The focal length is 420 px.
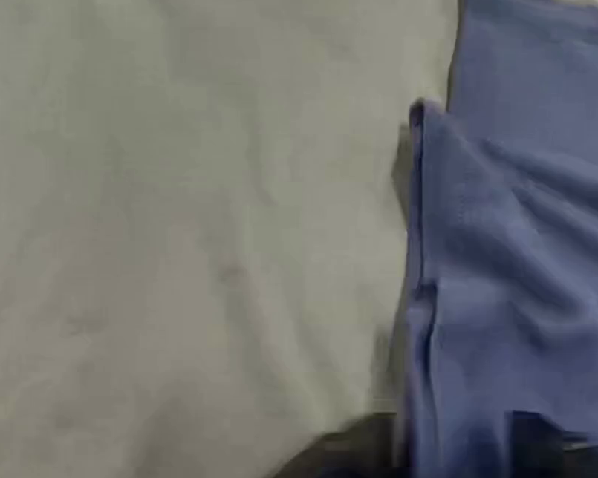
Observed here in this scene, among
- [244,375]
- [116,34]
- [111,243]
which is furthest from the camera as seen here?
[116,34]

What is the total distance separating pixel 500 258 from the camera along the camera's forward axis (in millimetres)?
142

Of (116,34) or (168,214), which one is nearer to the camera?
(168,214)

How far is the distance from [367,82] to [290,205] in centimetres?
7.5

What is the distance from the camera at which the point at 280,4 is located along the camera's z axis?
0.749ft

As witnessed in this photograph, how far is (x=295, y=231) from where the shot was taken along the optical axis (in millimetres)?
157

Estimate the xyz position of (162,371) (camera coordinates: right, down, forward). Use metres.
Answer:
(-0.049, 0.044, 0.142)

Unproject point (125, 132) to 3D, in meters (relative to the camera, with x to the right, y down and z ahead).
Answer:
(-0.083, -0.047, 0.189)

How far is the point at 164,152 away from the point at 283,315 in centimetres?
9.0

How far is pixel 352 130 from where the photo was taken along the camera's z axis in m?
0.177

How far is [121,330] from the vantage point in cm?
14.9

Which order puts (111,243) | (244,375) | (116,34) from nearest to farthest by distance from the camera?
(244,375), (111,243), (116,34)

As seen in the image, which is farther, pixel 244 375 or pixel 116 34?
pixel 116 34

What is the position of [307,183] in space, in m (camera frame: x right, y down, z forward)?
(0.003, -0.021, 0.166)

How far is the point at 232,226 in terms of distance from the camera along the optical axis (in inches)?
6.30

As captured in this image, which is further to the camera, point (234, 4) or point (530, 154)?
point (234, 4)

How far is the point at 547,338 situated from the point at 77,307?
0.578 ft

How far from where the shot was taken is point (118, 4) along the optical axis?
250mm

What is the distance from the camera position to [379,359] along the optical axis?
0.137 m

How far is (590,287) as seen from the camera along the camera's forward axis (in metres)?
0.137

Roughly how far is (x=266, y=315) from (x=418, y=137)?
0.092m

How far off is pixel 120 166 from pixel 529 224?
0.175 meters

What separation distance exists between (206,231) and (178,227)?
0.47 inches
